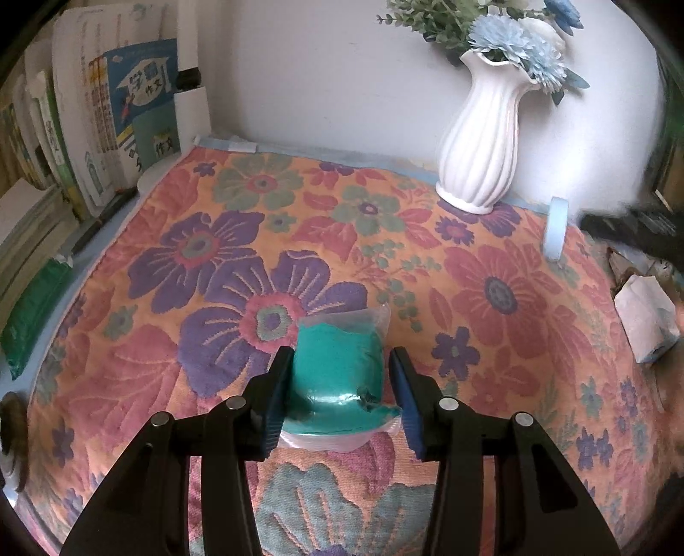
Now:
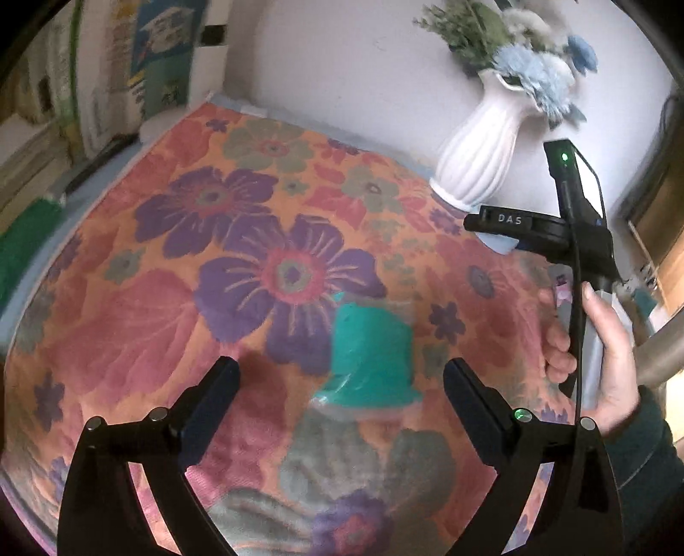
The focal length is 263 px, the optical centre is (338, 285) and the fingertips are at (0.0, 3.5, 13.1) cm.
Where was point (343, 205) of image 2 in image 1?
[332, 234]
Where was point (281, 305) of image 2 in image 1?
[258, 355]
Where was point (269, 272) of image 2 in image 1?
[248, 320]
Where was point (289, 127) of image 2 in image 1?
[278, 157]
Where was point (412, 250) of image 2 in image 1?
[413, 272]
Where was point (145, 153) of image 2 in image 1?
[139, 209]
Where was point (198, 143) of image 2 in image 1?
[186, 191]
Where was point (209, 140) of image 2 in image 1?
[197, 186]
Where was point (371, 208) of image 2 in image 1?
[364, 232]
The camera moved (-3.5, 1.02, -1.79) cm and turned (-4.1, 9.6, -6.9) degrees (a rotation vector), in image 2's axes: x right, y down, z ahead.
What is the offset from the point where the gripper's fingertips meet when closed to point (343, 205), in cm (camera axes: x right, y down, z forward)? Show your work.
Match in image 1: (332, 234)
Lens distortion: small
With the camera's turn undone = (332, 234) rotated by (4.1, -9.6, 6.9) degrees = (295, 210)
Shift in x = 295 - 343 = -48 px
Pixels from centre = 295 - 338 = -43 px
Depth = (focal length * move right - pixels from centre * move ahead) / shift = (263 * (-3.5) - (-43) * (-1.79)) / (-48) = (-920.5 - 76.97) / (-48) = -997.47 / (-48) = 20.8 cm
Right of the camera ~ 0.4 cm
Down from the camera ~ -6.6 cm
Offset = (right, down, depth) - fingertips = (0.4, -6.6, 20.8) - (0.0, 3.5, 13.1) = (0.4, -10.1, 7.7) cm
If I closed now, would that point be between the fingertips? no
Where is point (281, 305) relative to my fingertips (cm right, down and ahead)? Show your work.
Match in image 1: (258, 355)
Lens distortion: small
With the camera's turn undone = (258, 355) rotated by (4.1, -9.6, 6.9) degrees = (201, 326)
Shift in x = 201 - 281 = -80 px
Pixels from centre = 201 - 338 = -137 px
Depth = (focal length * move right - pixels from centre * move ahead) / shift = (263 * (-3.5) - (-137) * (-1.79)) / (-80) = (-920.5 - 245.23) / (-80) = -1165.73 / (-80) = 14.6 cm
Right of the camera = (x - centre x) * depth / focal length = (281 - 338) * 14.6 / 263 = -3.2 cm
Down from the camera = (y - centre y) * depth / focal length = (305 - 285) * 14.6 / 263 = 1.1 cm
Offset = (right, down, depth) - fingertips = (-3.2, 1.1, 14.6) - (0.0, 3.5, 13.1) = (-3.2, -2.4, 1.5) cm
If I closed now, would that point be between the fingertips? no
